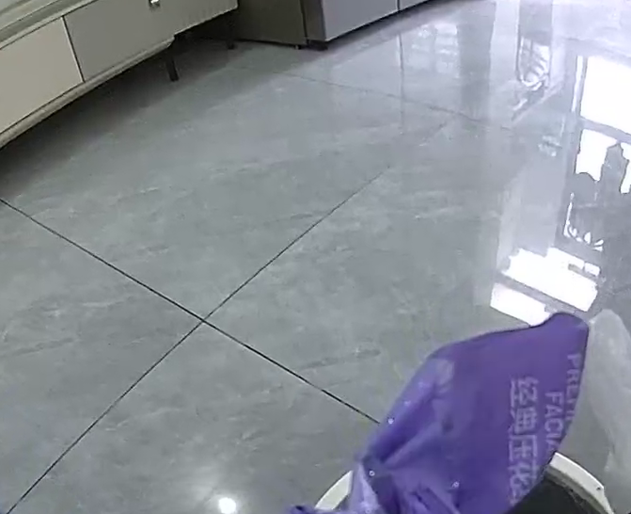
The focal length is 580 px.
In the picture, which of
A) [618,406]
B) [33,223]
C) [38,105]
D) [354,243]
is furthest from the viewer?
[38,105]

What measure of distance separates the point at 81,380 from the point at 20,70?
0.948 meters

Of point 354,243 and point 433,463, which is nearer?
point 433,463

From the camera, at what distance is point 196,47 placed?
1986 mm

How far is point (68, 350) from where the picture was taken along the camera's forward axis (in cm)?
90.7

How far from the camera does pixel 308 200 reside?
1.126m

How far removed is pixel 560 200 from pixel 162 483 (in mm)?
871

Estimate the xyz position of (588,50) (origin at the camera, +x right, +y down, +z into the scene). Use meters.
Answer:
(0.886, -0.747, 1.721)

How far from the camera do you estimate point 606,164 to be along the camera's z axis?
115.6 centimetres

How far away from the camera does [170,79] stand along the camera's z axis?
177.2 cm

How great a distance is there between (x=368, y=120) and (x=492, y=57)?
1.900ft

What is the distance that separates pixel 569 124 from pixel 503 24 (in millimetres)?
824

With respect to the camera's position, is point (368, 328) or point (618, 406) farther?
point (368, 328)

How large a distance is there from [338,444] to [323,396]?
0.260 ft

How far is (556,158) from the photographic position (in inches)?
46.40

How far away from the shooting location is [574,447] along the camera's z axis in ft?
2.135

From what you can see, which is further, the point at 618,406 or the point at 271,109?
the point at 271,109

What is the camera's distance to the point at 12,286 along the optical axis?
3.524ft

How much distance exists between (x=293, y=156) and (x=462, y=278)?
52.0 centimetres

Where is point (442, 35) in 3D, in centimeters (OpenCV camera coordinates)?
(40.8, -77.0, 183.6)

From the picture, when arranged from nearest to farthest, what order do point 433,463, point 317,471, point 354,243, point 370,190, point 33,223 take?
point 433,463 < point 317,471 < point 354,243 < point 370,190 < point 33,223

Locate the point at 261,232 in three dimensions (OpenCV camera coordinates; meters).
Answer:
(-0.098, -0.046, 1.066)

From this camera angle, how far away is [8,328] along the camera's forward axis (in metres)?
0.977
